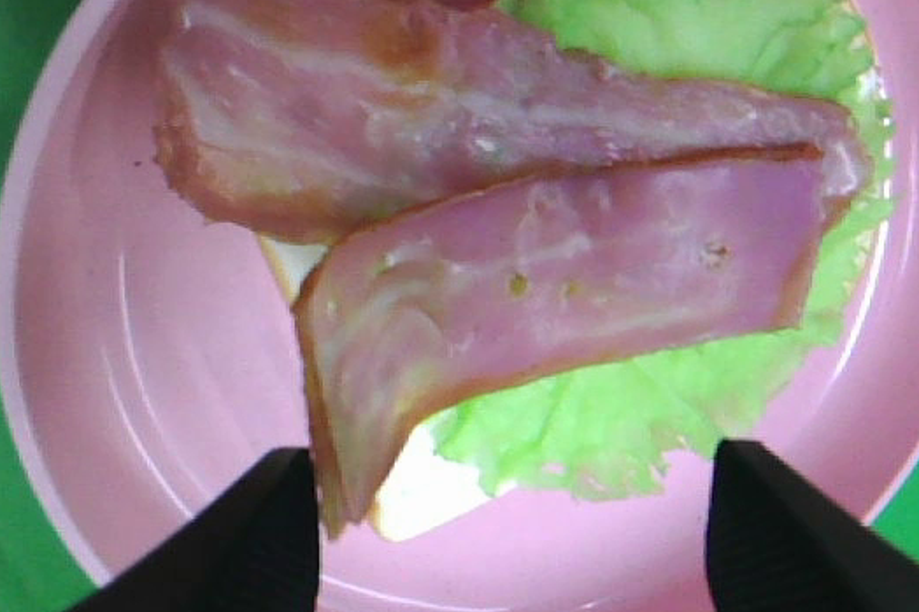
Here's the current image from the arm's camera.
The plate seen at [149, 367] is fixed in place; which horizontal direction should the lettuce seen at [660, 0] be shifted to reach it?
left
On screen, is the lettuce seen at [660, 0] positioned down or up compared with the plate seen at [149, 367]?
up
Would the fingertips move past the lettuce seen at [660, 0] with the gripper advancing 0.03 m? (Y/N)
N.
